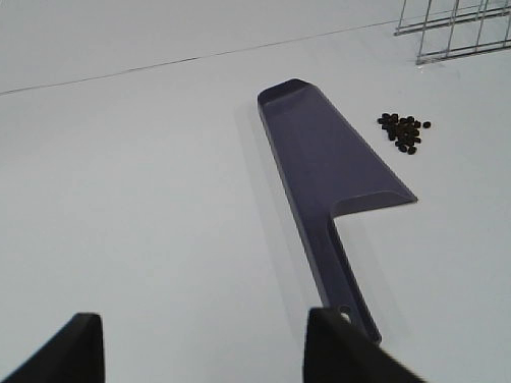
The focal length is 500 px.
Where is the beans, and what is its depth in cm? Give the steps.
Position in the image: (404, 131)
Edges: (380, 124), (421, 139)
Span in the image = √((421 - 380)² + (139 - 124)²) = 44 px
Real span ≈ 4.6 cm
Distance from the camera = focal length · real span / span in the image = 500 · 4.6 / 44 = 52.3 cm
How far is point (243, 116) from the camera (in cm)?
59.8
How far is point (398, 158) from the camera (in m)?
0.523
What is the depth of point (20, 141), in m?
0.615
